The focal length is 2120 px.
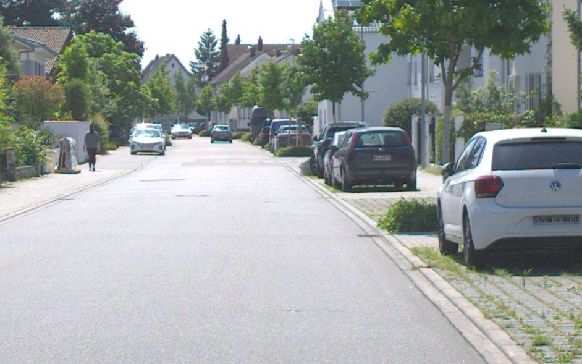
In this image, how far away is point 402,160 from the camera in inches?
1922

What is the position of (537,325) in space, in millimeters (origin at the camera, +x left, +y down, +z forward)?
(-1839, 1064, 15890)

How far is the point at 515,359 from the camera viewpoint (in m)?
14.0

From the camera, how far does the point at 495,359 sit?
14.1m

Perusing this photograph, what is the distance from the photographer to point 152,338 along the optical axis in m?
14.9

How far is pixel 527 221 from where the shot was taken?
70.3 feet

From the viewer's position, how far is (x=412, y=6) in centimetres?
3061

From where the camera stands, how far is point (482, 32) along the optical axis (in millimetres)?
30846

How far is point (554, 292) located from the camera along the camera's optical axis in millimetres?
19092

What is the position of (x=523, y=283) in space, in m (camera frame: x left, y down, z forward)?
(-2.17, 0.95, 19.89)

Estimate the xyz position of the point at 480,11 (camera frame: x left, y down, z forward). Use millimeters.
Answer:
(-2650, -2359, 29649)

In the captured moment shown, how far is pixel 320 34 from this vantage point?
69169 millimetres
